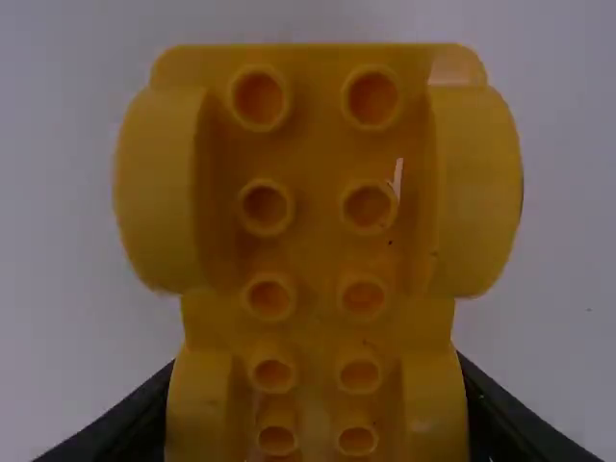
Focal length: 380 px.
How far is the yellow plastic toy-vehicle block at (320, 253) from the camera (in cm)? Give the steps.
Real span ≈ 5.8 cm
Edge pixels: (127, 253), (509, 253)
Span in pixels = 509 - 127 = 382 px
Distance from the camera = focal length × real span / span in pixels = 380 × 5.8 / 382 = 5.8 cm
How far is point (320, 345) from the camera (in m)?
0.072
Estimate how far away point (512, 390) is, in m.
0.146
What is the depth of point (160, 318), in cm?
13.6
